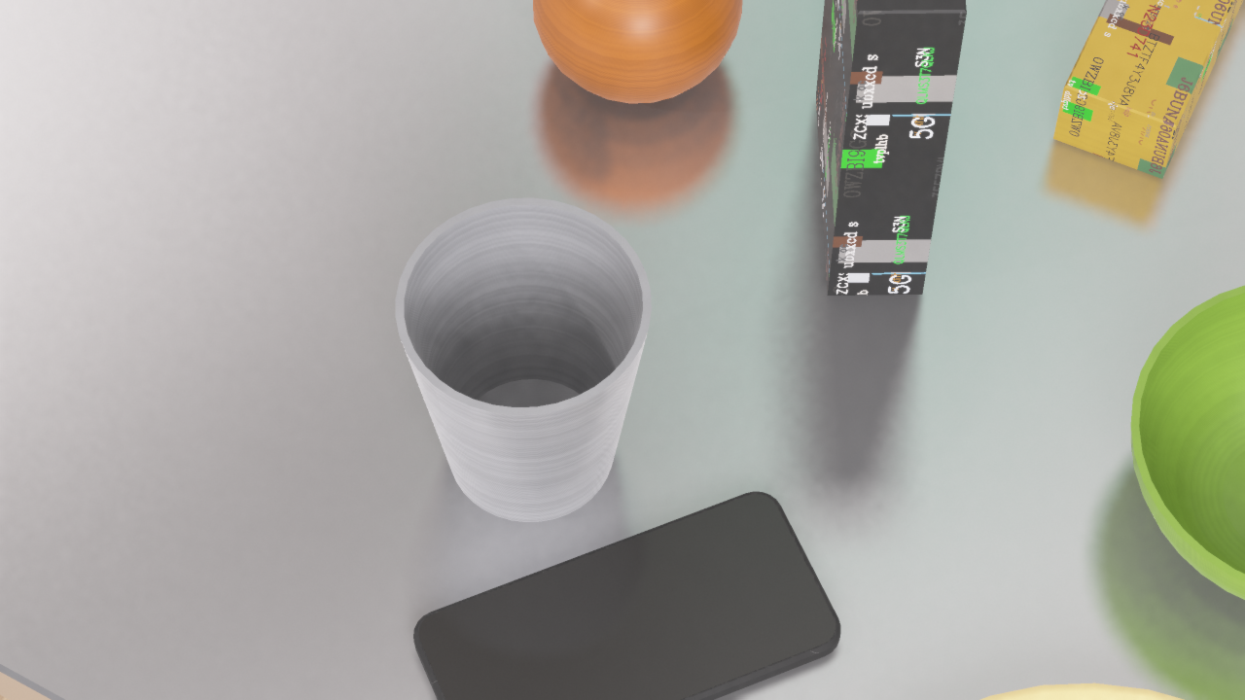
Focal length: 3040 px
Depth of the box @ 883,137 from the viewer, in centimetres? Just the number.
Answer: 109.4
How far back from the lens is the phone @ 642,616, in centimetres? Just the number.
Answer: 110.5
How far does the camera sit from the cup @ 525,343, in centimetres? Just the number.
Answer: 114.5
